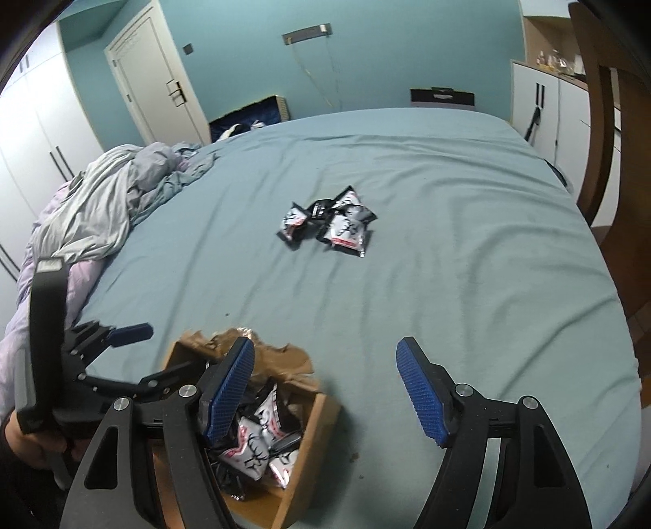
So how far away from us is the loose packets at pixel (332, 224) in this picture (centimetres)?
In camera coordinates, the loose packets at pixel (332, 224) have a depth of 36.0 cm.
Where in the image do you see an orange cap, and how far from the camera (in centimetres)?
I don't see an orange cap.
Does the photo show a bed? Reply YES or NO.
YES
